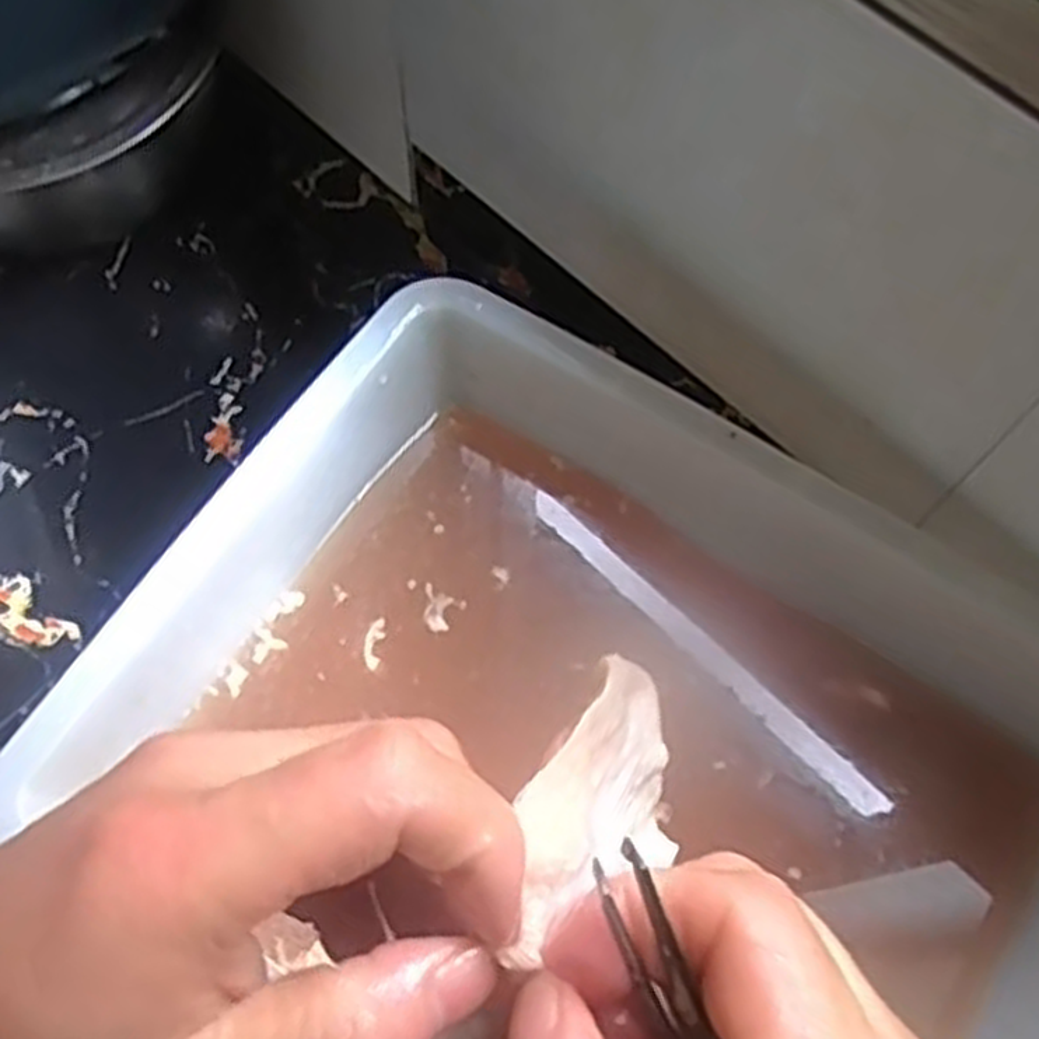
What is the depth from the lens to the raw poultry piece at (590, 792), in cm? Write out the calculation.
Edges: (618, 655), (506, 968)
Actual size across the view ≈ 6.7 cm
Size in the image = sqrt((618 - 506)^2 + (968 - 655)^2) = 332 px
Focal length ≈ 1080 px
Distance from the camera = focal length * actual size / size in the image = 1080 * 6.7 / 332 = 21.8 cm
